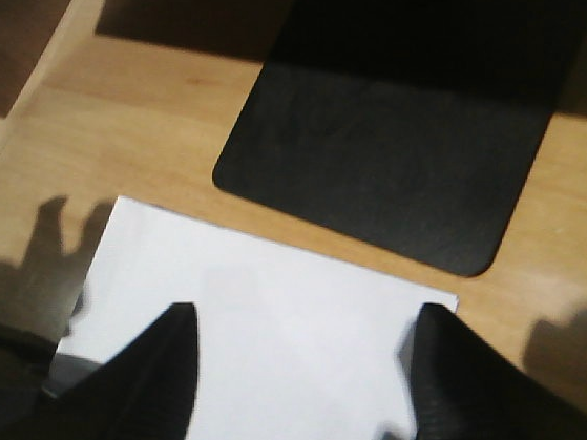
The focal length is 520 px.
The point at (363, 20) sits 12.3 inches from the camera.
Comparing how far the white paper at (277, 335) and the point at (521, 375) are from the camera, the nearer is the point at (521, 375).
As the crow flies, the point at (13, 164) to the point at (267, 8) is 9.6 inches.
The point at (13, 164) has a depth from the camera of 17.1 inches.
